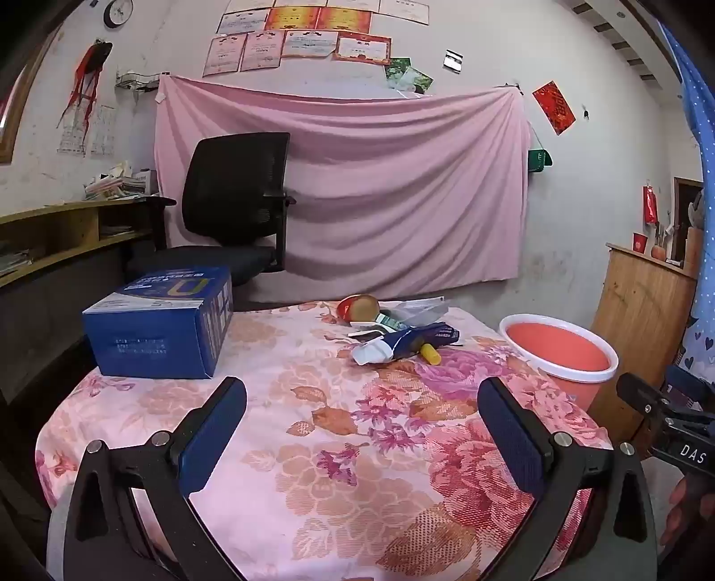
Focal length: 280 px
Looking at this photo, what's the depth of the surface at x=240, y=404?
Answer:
97 mm
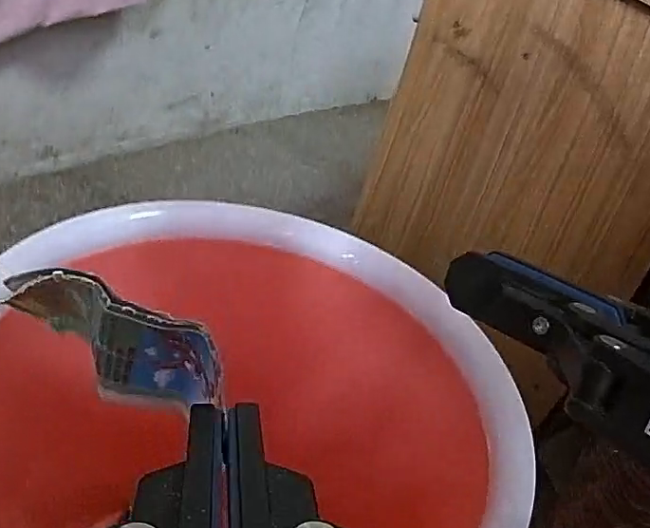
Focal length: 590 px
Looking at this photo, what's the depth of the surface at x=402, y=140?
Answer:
743 mm
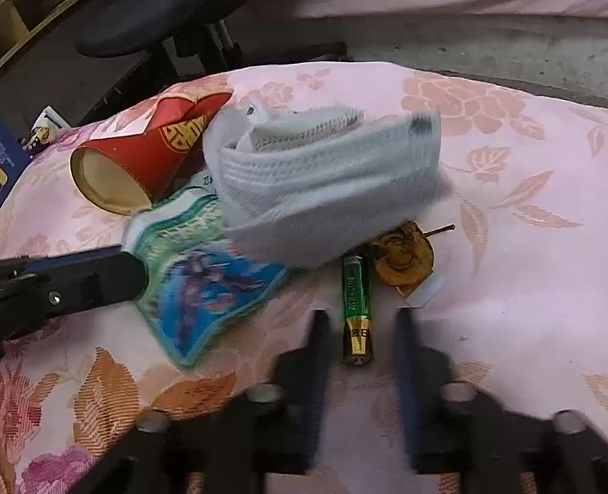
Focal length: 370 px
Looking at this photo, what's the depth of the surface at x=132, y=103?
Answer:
1228 mm
